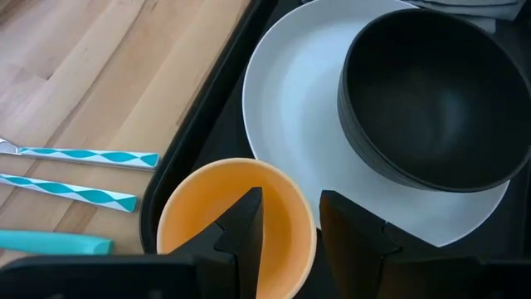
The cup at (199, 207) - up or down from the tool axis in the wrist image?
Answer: down
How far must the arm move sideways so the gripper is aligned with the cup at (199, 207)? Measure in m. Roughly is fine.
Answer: left by 0.05
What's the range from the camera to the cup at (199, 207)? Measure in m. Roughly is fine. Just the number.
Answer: 0.16
